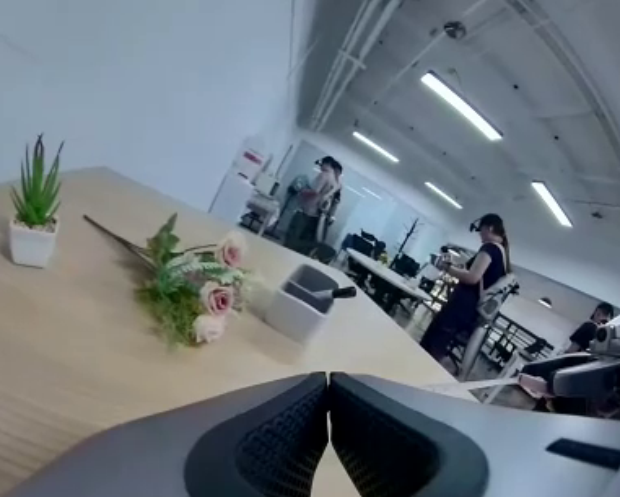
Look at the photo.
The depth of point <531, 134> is 2.73 meters.
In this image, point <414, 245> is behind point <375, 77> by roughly 0.82 meters.
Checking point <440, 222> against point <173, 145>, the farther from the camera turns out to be point <440, 222>.
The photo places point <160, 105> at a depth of 0.84 meters.
